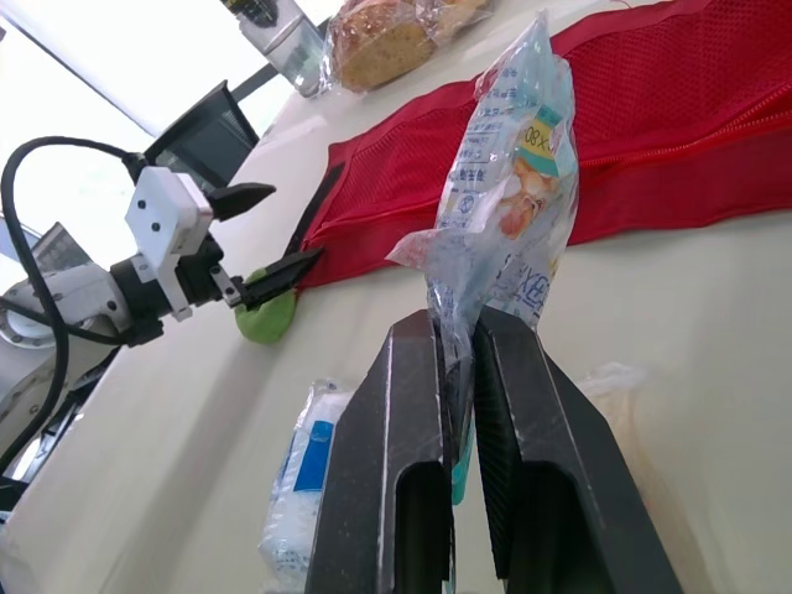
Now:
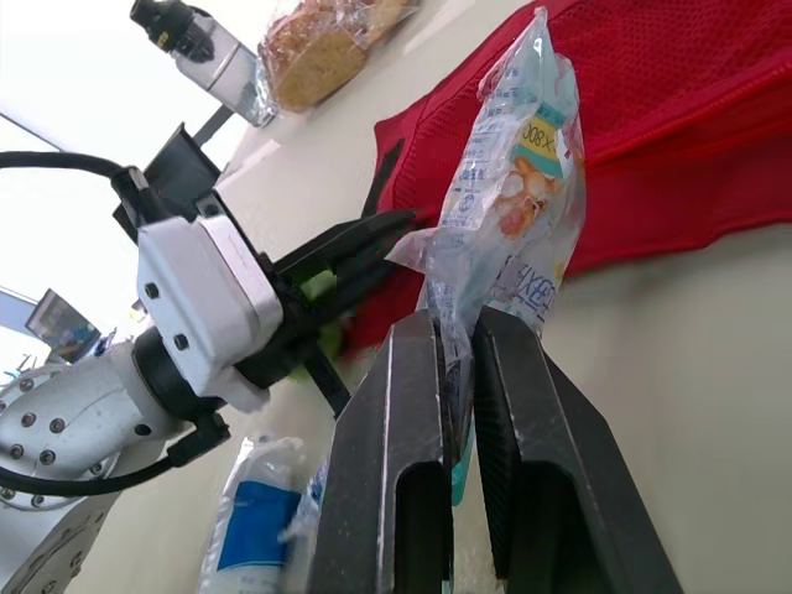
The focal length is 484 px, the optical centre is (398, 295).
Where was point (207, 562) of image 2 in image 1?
[283, 482]
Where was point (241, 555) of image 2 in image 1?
[316, 478]
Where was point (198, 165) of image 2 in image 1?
[232, 120]
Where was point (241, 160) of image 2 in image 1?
[284, 128]
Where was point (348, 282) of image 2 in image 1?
hidden
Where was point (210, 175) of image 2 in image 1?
[247, 135]
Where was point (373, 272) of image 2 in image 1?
hidden
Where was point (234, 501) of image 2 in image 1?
[310, 435]
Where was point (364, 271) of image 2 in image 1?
hidden
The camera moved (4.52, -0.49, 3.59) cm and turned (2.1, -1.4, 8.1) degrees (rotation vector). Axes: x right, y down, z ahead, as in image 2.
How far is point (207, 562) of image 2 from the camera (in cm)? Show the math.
Same point in image 1: (283, 482)
Lens distortion: small
Without the rotation = (283, 482) rotated by (-2.1, 1.4, -8.1) degrees = (323, 515)
Shift in x = 323 - 207 = 116 px
Pixels from centre = 323 - 398 = -75 px
Depth = (focal length × move right - pixels from centre × move ahead) / shift = (484 × 4.52 - (-75) × 3.59) / 116 = (2187.68 - (-269.25)) / 116 = 2456.93 / 116 = 21.2 cm
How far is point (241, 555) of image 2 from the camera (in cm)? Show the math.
Same point in image 1: (316, 478)
Lens distortion: small
Without the rotation = (316, 478) rotated by (-2.1, 1.4, -8.1) degrees = (355, 507)
Shift in x = 355 - 241 = 114 px
Pixels from centre = 355 - 398 = -43 px
Depth = (focal length × move right - pixels from centre × move ahead) / shift = (484 × 4.52 - (-43) × 3.59) / 114 = (2187.68 - (-154.37)) / 114 = 2342.05 / 114 = 20.5 cm
